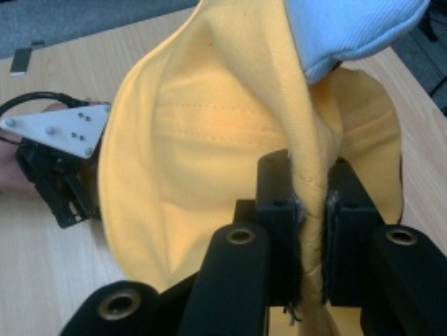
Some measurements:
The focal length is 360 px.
point-to-point distance pixel 18,132–pixel 356,228 (millimeters) ... 297
pixel 81,68 depth (from camera) (millimeters) ... 534
range pixel 18,320 to pixel 81,68 (millimeters) ... 333
pixel 282,279 camera depth (millimeters) ... 80
farther target (pixel 18,132, pixel 356,228) ... pixel 18,132
distance from camera to pixel 35,120 (millimeters) ... 311
range to pixel 18,320 (millimeters) ... 384
distance from camera to pixel 66,173 (millimeters) ... 370
